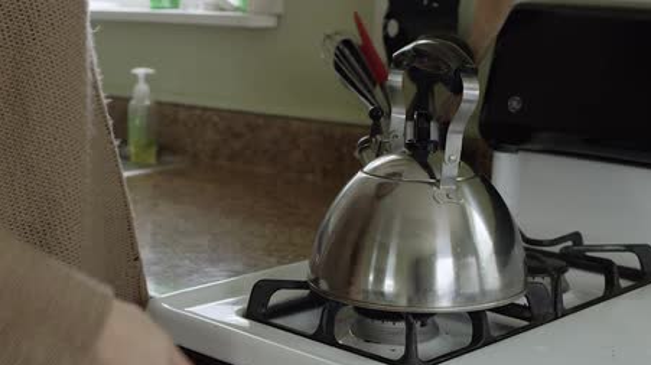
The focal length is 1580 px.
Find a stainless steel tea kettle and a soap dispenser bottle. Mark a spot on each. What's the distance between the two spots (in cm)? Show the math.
Stainless steel tea kettle: at (422, 209), depth ≈ 149.8 cm
Soap dispenser bottle: at (142, 121), depth ≈ 245.6 cm
Difference across the image ≈ 40.5 cm
Depth difference = 245.6 - 149.8 = 95.8 cm
Straight-line distance = √(difference across the image² + depth difference²) = √(40.5² + 95.8²) = 104.0 cm
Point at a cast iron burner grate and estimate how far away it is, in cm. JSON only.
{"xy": [477, 322], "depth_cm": 150.5}
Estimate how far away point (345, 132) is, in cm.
220.4
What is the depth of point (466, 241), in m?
1.494
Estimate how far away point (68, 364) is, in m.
1.366
